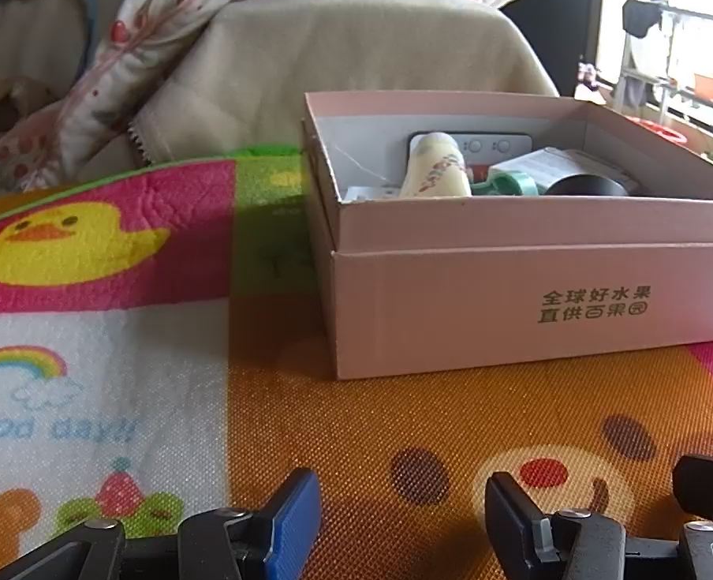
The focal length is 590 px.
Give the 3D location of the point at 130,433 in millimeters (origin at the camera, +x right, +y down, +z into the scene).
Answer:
(-78, 48, 189)

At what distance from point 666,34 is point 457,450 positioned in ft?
8.922

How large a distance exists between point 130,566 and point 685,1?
3.296 m

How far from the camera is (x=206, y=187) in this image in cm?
39.6

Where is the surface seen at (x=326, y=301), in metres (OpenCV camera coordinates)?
(-0.012, 0.005, 0.231)

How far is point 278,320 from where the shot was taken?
250 mm

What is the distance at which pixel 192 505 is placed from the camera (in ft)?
0.534

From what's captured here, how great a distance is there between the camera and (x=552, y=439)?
18.5 cm

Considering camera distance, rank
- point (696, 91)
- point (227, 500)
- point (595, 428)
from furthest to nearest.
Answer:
point (696, 91) → point (595, 428) → point (227, 500)

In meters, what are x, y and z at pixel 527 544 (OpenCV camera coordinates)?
(0.029, 0.044, 0.093)

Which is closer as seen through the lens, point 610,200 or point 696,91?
point 610,200

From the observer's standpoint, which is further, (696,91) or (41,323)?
(696,91)

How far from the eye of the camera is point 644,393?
0.673 ft

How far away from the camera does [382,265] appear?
0.193 metres

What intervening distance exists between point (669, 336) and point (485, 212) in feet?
0.347

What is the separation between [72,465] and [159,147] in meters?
0.320

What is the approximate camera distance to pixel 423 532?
15.4 centimetres

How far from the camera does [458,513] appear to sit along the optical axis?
0.160m

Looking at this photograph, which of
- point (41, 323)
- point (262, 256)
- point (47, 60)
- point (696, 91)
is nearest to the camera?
point (41, 323)

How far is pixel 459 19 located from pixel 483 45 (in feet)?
0.099

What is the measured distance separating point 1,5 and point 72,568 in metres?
1.164

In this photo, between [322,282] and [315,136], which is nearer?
[322,282]

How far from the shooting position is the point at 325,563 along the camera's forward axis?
14.6 centimetres
